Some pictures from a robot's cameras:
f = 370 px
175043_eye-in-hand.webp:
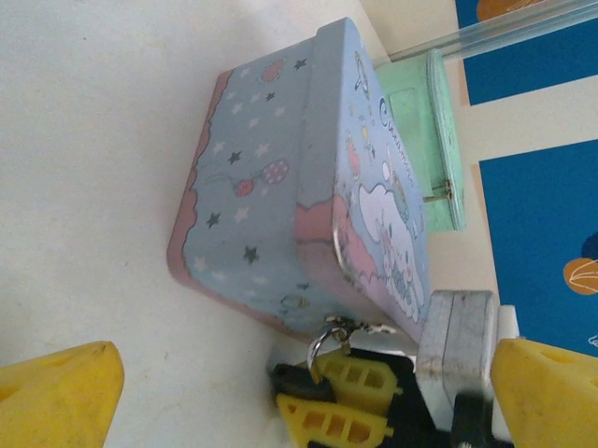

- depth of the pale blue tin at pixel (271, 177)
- about 14.1 cm
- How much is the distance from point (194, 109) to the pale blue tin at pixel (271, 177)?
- about 6.7 cm
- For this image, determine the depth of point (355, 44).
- about 17.3 cm
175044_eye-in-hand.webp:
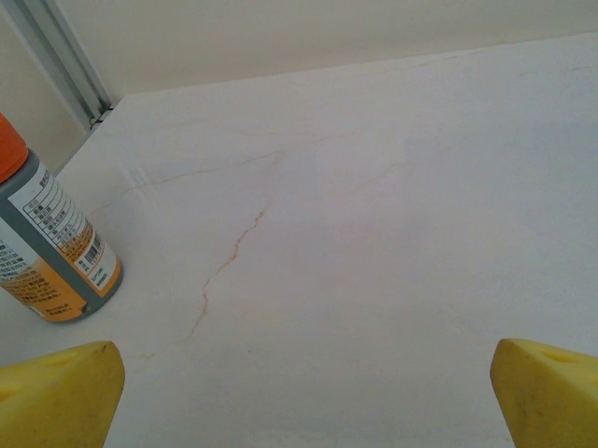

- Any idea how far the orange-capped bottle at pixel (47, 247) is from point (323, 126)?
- about 22.0 cm
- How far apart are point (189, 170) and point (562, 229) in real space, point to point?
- about 26.2 cm
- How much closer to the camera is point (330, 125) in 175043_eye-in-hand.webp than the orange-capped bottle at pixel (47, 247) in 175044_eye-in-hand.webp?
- 4.3 cm
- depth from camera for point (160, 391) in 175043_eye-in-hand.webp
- about 13.9 cm
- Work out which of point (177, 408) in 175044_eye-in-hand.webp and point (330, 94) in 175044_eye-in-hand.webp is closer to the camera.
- point (177, 408) in 175044_eye-in-hand.webp
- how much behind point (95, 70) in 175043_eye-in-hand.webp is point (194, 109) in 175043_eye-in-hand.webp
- about 4.6 cm
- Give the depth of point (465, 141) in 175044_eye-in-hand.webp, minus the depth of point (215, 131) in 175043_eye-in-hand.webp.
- 9.5 cm
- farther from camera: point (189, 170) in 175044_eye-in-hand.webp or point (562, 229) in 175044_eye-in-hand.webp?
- point (189, 170) in 175044_eye-in-hand.webp
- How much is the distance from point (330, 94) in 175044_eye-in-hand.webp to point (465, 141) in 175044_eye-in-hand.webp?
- about 13.9 cm
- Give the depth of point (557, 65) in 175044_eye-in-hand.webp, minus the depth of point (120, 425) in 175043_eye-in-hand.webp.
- 20.1 cm
